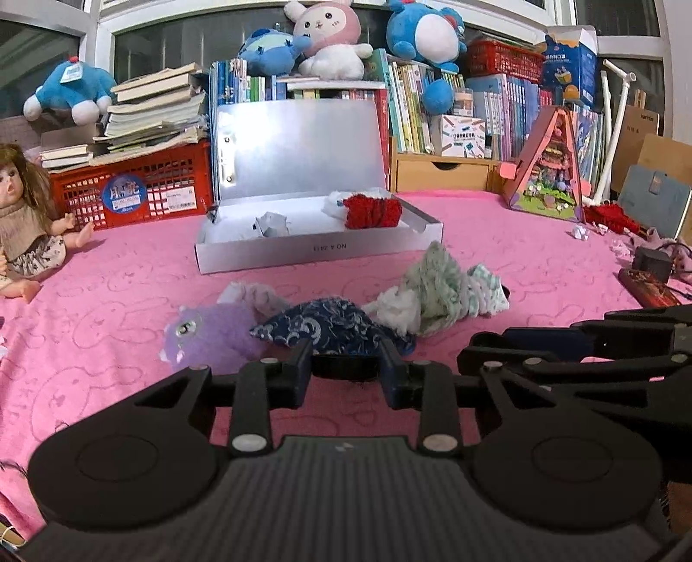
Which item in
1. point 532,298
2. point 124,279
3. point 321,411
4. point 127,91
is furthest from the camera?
point 127,91

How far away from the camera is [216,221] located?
1.551 ft

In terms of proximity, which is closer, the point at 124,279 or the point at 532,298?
the point at 532,298

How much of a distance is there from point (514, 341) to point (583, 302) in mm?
217

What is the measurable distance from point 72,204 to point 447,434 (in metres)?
0.758

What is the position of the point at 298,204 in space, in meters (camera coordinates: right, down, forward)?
(-0.082, -0.117, 0.544)

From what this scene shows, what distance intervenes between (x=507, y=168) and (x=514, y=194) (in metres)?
0.066

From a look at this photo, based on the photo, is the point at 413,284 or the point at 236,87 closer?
the point at 413,284

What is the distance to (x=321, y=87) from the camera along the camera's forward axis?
0.570 meters

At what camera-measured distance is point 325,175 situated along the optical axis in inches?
23.22

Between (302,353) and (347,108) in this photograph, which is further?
(347,108)

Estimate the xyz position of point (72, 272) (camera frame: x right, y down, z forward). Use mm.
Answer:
(-394, -1, 344)

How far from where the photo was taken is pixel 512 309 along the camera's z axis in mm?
279

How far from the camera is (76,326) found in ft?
0.770

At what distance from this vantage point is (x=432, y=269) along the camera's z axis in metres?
0.243

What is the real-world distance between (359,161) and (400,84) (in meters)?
0.231

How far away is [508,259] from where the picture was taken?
38.5 cm

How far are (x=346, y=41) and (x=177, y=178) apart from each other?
472mm

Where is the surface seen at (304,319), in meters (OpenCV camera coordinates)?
(-0.026, 0.030, 0.202)

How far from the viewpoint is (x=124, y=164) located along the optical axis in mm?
491

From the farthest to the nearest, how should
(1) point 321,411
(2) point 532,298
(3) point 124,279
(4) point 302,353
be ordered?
1. (3) point 124,279
2. (2) point 532,298
3. (1) point 321,411
4. (4) point 302,353

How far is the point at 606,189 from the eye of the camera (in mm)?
674

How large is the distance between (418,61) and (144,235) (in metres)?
0.689
